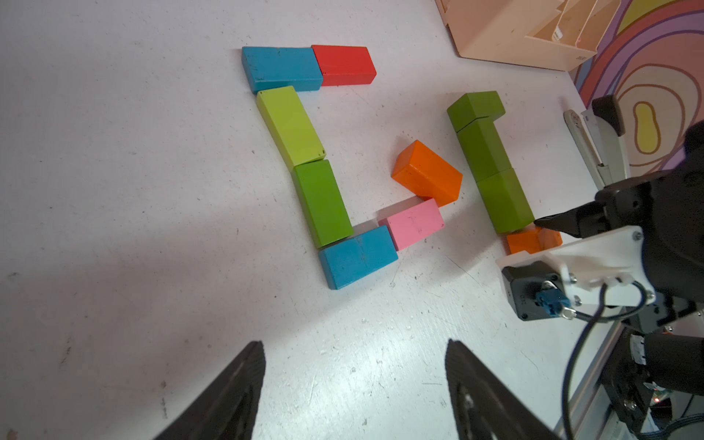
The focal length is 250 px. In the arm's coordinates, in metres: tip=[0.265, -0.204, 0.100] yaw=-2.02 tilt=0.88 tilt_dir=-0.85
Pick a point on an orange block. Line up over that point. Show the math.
Orange block: pixel (426, 174)
Where the gripper would land: (298, 331)
Gap right in the image ≈ 0.099 m
Gap up in the image ≈ 0.120 m
Image right, in the arm's axes = (cos(yaw), sin(yaw)) = (cos(-2.02), sin(-2.02)) = (-0.434, -0.901)
Image up, in the arm's axes = (-sin(yaw), cos(yaw)) = (0.901, -0.434)
Move = gap right × image right + gap up × image up = 0.099 × (-0.434, -0.901) + 0.120 × (0.901, -0.434) = (0.065, -0.141) m
Goal = tip + move = (0.265, -0.204) + (0.065, -0.141) = (0.330, -0.345) m
Distance to move = √(0.065² + (-0.141)²) = 0.155 m
Lined up to begin with (within 0.02 m)? 0.155 ≥ 0.02, so no
